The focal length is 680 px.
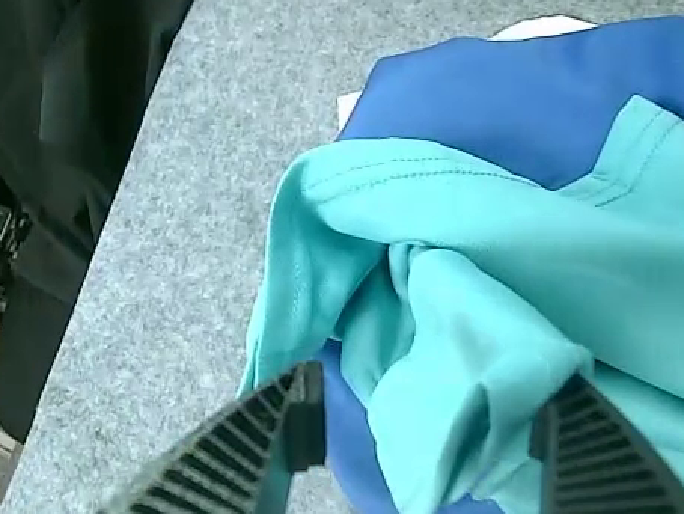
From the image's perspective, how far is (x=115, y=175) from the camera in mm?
471

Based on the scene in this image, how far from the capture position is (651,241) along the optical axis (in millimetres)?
199

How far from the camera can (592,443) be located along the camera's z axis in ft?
0.338

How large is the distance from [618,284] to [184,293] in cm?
26.6

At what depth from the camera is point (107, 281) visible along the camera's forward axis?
42.6 cm

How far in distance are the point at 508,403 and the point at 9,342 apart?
3.139 feet

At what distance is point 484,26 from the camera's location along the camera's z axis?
344 mm

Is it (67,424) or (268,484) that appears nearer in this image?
(268,484)

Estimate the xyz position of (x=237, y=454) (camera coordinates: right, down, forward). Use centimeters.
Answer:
(-1.6, 3.0, 10.4)

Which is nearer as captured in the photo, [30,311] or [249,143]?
[249,143]

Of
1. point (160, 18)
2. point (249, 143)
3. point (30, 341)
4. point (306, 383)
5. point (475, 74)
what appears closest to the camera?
point (306, 383)

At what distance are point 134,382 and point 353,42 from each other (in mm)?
231

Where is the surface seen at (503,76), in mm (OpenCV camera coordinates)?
(66, -74, 277)

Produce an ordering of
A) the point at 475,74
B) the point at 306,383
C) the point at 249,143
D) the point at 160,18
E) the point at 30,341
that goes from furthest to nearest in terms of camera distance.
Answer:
the point at 30,341, the point at 160,18, the point at 249,143, the point at 475,74, the point at 306,383

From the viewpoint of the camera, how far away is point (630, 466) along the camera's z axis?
97 millimetres

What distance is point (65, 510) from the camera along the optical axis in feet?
1.335

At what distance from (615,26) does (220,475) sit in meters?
0.251

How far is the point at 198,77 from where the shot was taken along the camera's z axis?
1.392 feet

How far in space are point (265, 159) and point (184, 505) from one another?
0.311m

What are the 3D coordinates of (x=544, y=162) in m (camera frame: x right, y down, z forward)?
(0.080, -0.037, 0.266)

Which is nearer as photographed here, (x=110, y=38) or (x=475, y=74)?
(x=475, y=74)

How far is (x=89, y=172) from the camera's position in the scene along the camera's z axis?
1.518ft

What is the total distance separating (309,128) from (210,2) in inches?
4.71
